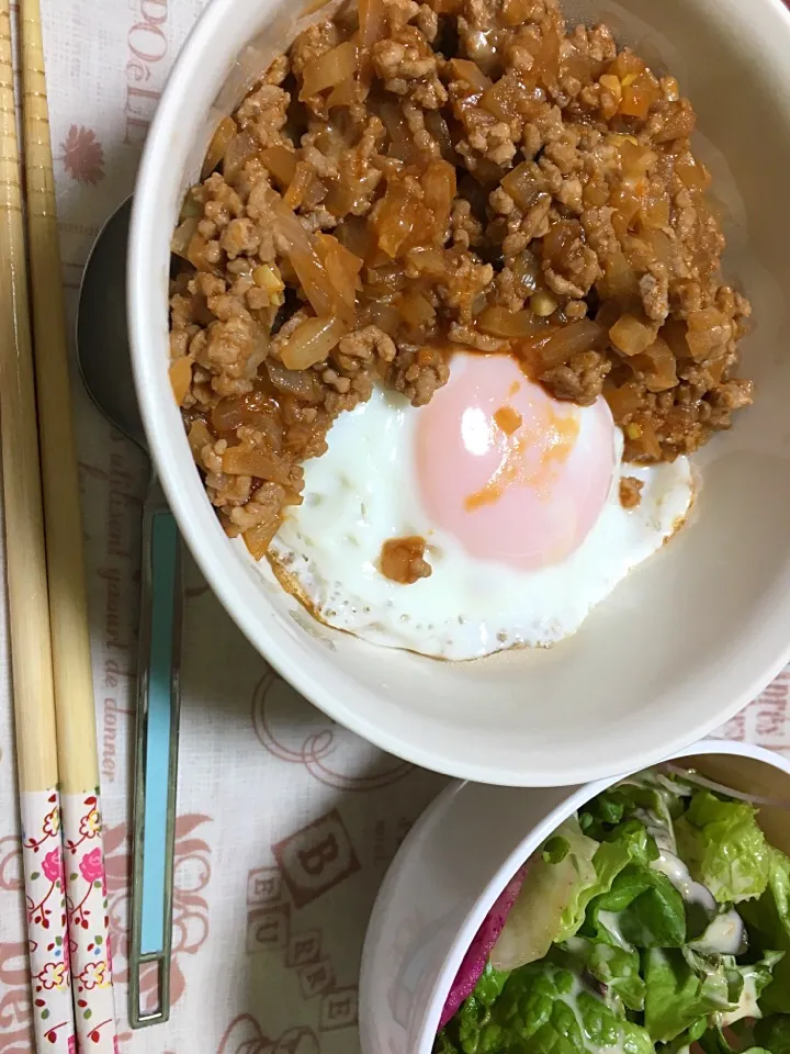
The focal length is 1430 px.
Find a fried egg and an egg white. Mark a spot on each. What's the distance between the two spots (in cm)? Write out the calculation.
Fried egg: pixel (475, 514), depth ≈ 29.9 cm
Egg white: pixel (459, 581), depth ≈ 30.4 cm
Difference across the image ≈ 1.5 cm
Depth difference = 30.4 − 29.9 = 0.5 cm
Distance = √(difference across the image² + depth difference²) = √(1.5² + 0.5²) = 1.6 cm
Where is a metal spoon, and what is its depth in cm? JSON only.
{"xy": [156, 619], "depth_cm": 30.8}
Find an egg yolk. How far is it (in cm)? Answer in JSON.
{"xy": [511, 463], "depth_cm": 30.0}
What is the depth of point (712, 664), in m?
0.286
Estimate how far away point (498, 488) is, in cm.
30.0
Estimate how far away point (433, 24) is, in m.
0.266
